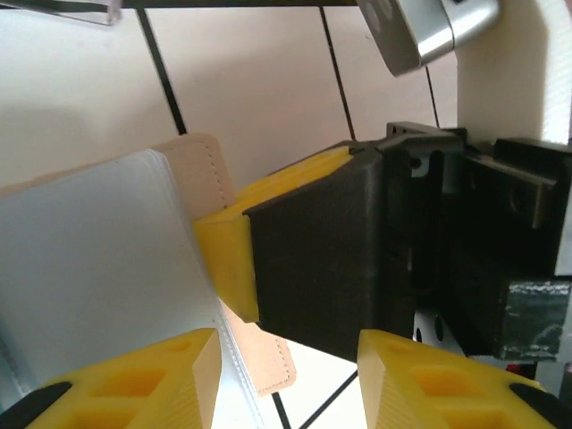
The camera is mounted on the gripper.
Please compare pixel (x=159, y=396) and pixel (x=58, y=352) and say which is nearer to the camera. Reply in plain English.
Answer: Of pixel (x=159, y=396) and pixel (x=58, y=352), nearest the camera position is pixel (x=159, y=396).
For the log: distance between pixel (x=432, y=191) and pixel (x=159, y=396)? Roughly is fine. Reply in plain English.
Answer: Between pixel (x=432, y=191) and pixel (x=159, y=396), the distance is 79 millimetres.
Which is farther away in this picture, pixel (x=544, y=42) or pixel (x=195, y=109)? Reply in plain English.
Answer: Given pixel (x=544, y=42) and pixel (x=195, y=109), the farther one from the lens is pixel (x=195, y=109).
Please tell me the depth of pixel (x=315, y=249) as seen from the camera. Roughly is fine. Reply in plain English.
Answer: The photo places pixel (x=315, y=249) at a depth of 94 millimetres.
